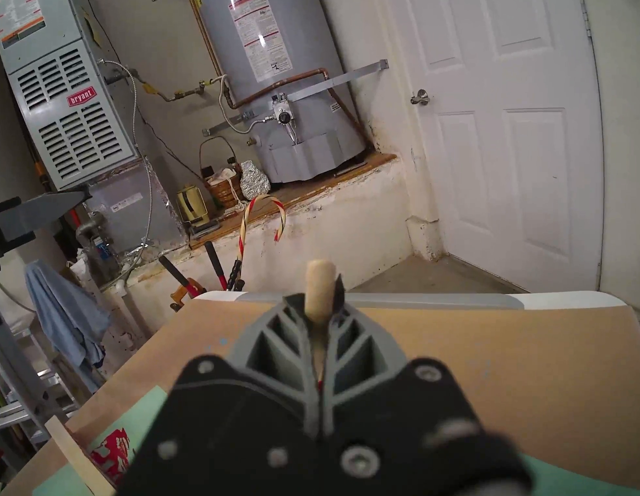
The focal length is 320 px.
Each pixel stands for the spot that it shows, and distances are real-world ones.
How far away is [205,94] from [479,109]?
1575 mm

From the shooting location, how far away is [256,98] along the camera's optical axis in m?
1.492

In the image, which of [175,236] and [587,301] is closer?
[587,301]

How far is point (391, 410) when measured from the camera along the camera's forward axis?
6.8cm

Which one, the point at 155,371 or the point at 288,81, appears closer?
the point at 155,371

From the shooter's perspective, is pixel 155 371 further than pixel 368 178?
No

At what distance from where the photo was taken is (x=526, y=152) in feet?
3.234

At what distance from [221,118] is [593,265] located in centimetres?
201.3

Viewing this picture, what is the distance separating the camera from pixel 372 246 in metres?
1.761

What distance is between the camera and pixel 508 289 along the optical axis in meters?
1.388

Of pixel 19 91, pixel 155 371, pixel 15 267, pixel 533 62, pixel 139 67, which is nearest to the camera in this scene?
pixel 155 371

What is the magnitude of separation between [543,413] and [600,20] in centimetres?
86.8

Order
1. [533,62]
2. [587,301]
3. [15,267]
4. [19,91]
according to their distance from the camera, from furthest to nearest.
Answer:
[15,267]
[19,91]
[533,62]
[587,301]

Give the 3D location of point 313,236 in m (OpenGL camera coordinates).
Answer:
(-0.033, 0.055, -1.586)

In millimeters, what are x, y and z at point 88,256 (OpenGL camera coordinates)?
(-1068, -53, -1353)

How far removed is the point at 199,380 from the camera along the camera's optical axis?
0.256ft

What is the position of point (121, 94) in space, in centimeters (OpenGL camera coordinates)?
(-83.5, 63.2, -117.5)

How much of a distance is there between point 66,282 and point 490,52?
5.451 feet

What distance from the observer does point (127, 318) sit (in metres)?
1.384

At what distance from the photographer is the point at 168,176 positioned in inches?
69.77

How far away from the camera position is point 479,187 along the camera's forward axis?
1277mm

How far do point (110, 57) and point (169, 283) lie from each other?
3.609 feet

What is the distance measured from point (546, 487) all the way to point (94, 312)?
135.2 centimetres
